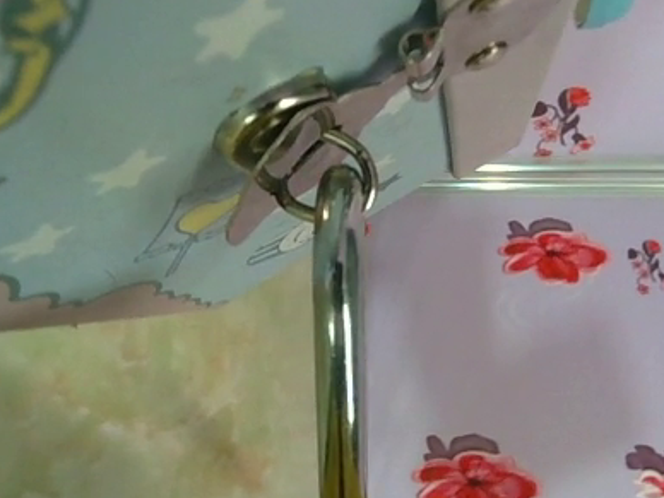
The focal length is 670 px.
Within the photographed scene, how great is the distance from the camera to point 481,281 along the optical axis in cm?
75.9

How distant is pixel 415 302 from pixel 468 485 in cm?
21.0

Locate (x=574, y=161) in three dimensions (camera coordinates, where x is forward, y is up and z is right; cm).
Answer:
(79.1, 10.2, 28.5)

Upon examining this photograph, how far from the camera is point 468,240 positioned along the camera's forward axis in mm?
789

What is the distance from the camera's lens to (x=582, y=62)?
2.209 feet

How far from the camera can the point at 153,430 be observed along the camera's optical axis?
26.1 centimetres

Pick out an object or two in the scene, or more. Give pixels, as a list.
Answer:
- cartoon tin (53, 86)

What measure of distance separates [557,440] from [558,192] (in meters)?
0.301

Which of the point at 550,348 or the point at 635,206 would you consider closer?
the point at 550,348

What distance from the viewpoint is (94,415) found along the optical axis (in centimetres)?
22.0

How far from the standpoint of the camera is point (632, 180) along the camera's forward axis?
774mm

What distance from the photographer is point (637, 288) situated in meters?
0.724

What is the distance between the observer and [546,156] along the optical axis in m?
0.795

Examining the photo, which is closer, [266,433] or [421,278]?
[266,433]

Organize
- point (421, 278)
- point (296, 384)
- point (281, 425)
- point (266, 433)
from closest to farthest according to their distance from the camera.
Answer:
1. point (266, 433)
2. point (281, 425)
3. point (296, 384)
4. point (421, 278)

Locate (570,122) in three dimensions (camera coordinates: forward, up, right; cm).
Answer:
(74.4, 13.9, 26.3)

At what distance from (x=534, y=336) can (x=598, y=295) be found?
0.086 metres

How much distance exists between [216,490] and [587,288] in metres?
0.535
